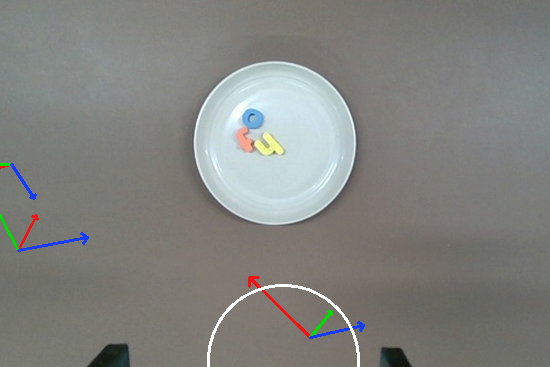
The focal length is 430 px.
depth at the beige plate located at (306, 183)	0.546 m
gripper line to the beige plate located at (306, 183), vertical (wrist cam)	0.038 m up
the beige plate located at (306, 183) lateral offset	0.040 m to the right
